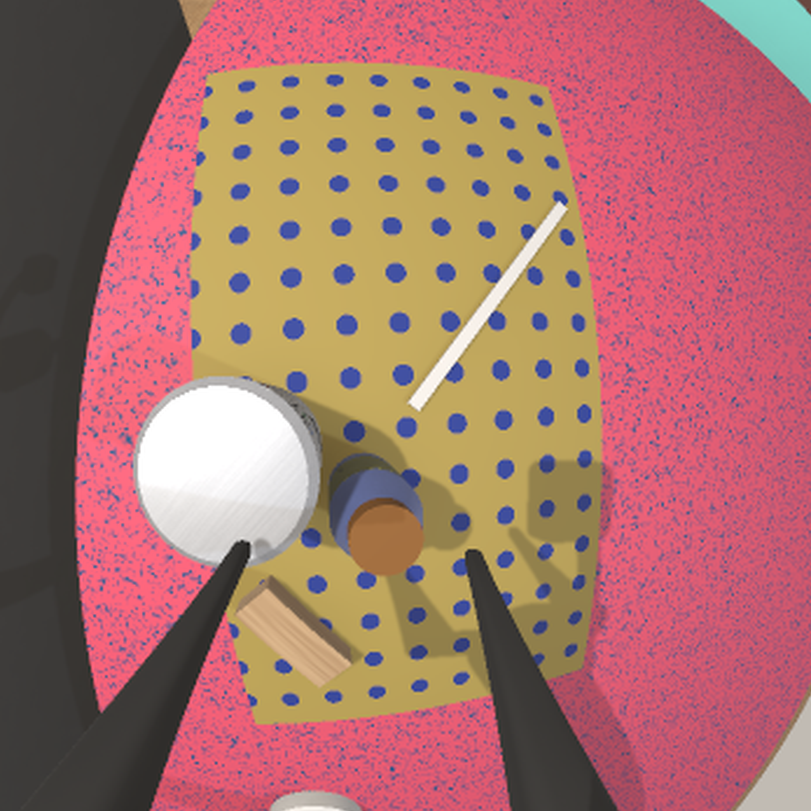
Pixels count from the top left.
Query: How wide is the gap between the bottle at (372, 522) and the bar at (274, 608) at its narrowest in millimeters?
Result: about 63 mm
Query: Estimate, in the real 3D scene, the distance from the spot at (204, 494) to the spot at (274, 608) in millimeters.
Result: about 130 mm
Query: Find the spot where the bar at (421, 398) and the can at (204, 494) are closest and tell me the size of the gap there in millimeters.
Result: about 57 mm
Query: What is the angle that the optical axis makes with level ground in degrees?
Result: about 79 degrees
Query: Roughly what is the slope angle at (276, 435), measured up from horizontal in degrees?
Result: about 0 degrees
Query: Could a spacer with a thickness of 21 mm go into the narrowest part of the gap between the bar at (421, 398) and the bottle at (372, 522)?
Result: yep
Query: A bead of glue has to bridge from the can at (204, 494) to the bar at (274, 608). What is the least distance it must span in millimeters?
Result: about 49 mm
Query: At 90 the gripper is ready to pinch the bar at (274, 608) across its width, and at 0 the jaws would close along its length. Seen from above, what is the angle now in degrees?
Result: about 48 degrees
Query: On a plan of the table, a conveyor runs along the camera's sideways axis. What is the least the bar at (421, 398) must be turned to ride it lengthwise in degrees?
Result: about 53 degrees
